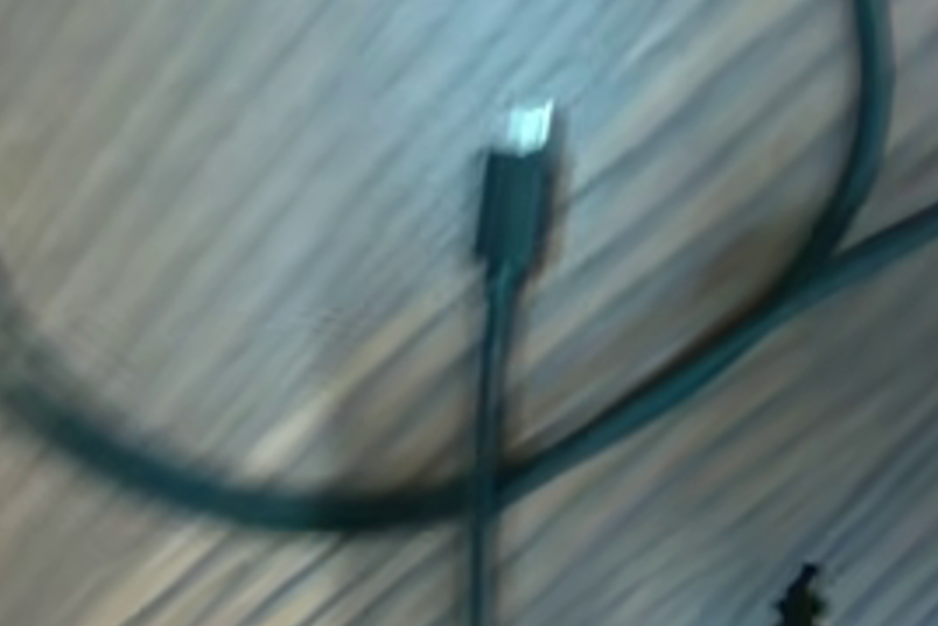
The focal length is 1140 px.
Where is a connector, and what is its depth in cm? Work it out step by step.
Pixel: (523, 159)
Endpoints: (510, 282), (528, 108)
Size in the image = sqrt((528 - 510)^2 + (282 - 108)^2) = 175 px
Actual size: about 3.0 cm
Depth = focal length * actual size / size in the image = 1140 * 3.0 / 175 = 19.5 cm
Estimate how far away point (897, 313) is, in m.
0.180
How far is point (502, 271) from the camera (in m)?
0.185
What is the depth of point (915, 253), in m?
0.179
